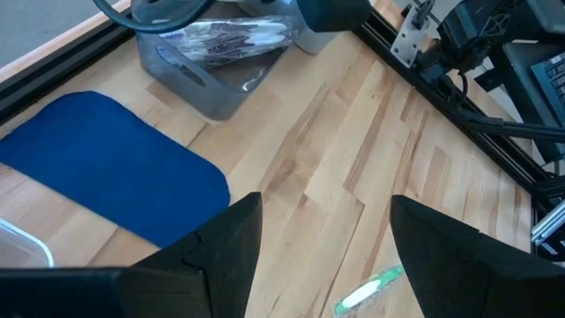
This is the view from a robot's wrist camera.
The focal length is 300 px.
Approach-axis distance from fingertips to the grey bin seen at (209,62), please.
Approximately 0.283 m.

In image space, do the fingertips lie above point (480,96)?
No.

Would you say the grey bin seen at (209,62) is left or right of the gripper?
Left.

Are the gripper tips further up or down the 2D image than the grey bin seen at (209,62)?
Down.

